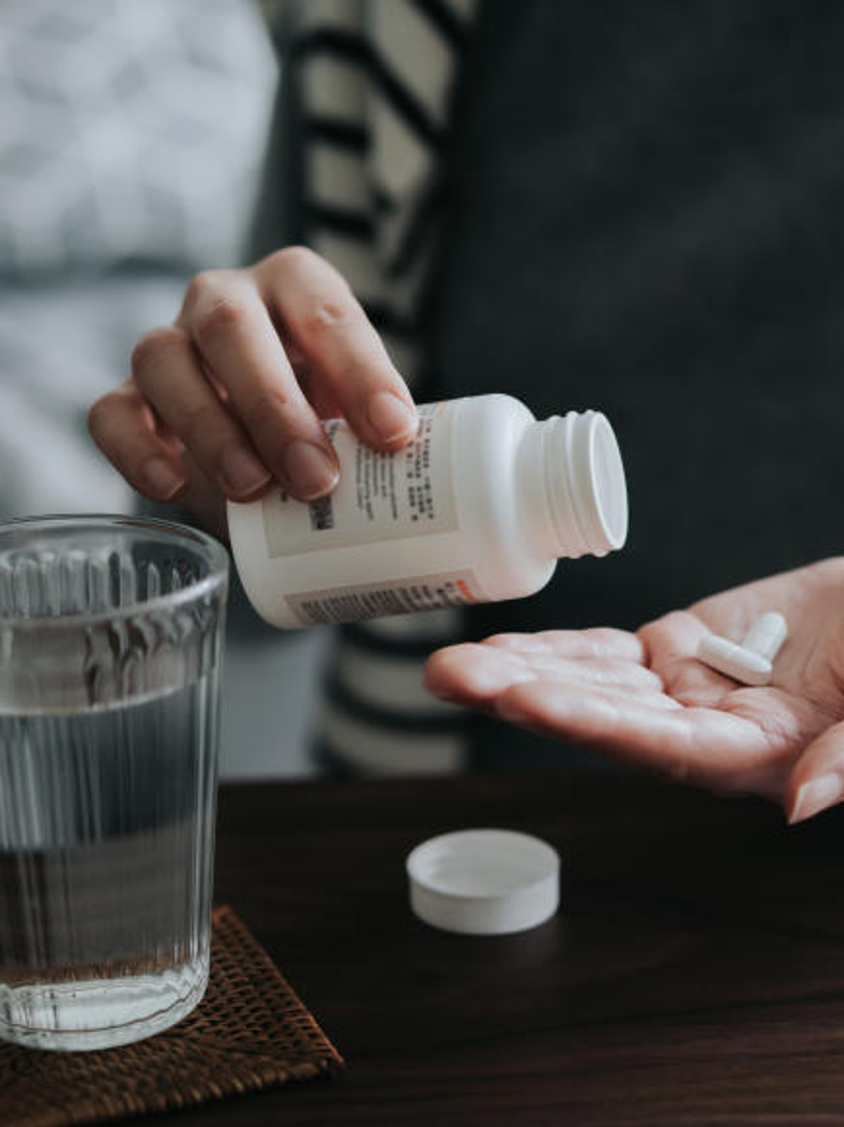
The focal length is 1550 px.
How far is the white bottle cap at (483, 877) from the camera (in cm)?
62.0
